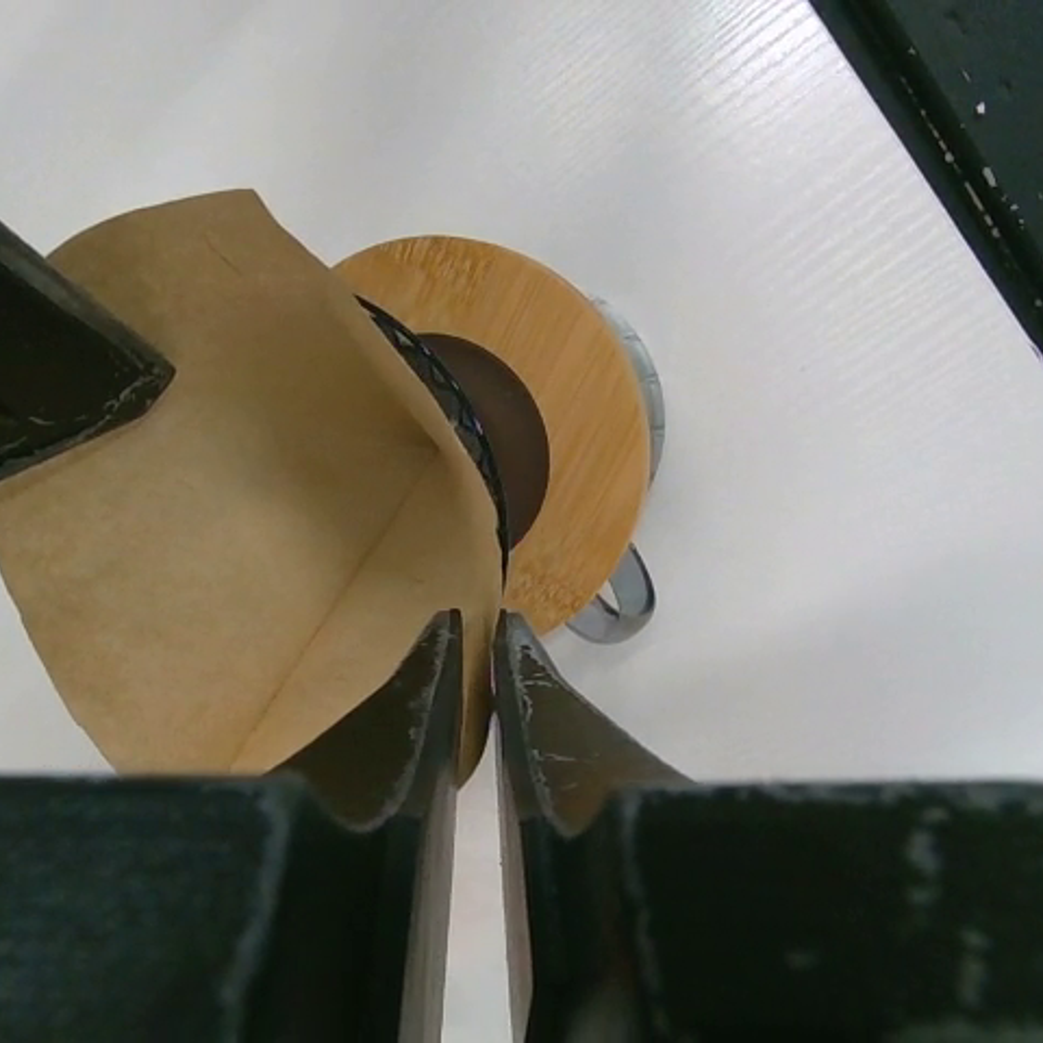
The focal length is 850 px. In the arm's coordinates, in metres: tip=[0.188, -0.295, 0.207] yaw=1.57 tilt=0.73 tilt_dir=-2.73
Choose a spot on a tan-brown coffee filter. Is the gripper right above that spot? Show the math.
Tan-brown coffee filter: at (222, 570)
Going straight down, the gripper lands at: (593, 524)
Error right in the image ≈ -0.065 m
Error up in the image ≈ 0.001 m
Image right, in the arm's axes = (cos(yaw), sin(yaw)) = (cos(1.57), sin(1.57)) = (0.001, 1.000)
Image up, in the arm's axes = (-sin(yaw), cos(yaw)) = (-1.000, 0.001)
Move = error right × image right + error up × image up = -0.065 × (0.001, 1.000) + 0.001 × (-1.000, 0.001) = (-0.001, -0.065) m
Goal = tip + move = (0.188, -0.295) + (-0.001, -0.065) = (0.187, -0.360) m
Length of the move = √((-0.001)² + (-0.065)²) = 0.065 m
Lined up (within 0.02 m)? 0.065 ≥ 0.02, so no
